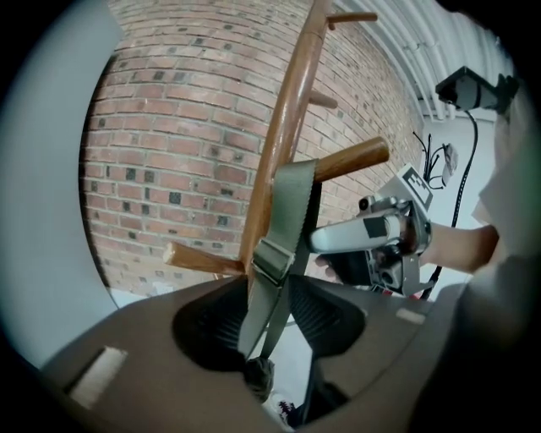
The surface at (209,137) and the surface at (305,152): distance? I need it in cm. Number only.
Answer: 36.0
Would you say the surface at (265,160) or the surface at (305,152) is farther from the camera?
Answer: surface at (305,152)
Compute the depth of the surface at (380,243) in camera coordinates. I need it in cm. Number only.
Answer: 9.4
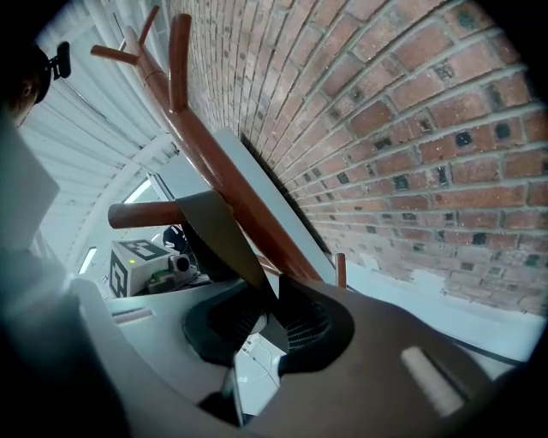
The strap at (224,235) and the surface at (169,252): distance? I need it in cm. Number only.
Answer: 12.5
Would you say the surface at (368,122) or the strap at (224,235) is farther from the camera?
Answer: surface at (368,122)
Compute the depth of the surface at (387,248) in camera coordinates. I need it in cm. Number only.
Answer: 41.0
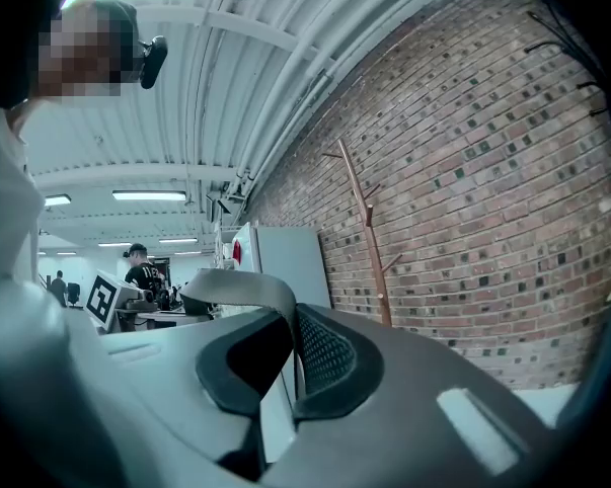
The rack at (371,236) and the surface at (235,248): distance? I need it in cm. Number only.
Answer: 89.5
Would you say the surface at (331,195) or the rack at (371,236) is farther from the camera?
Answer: surface at (331,195)
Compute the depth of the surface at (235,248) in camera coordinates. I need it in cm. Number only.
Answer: 103.2
